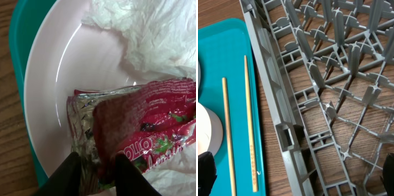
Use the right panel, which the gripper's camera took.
the chopsticks near [250, 120] along-axis offset from the gripper tips (cm) = 18.6
the chopsticks near [250, 120] lateral offset from the fingertips (cm; positive means right) = -8.3
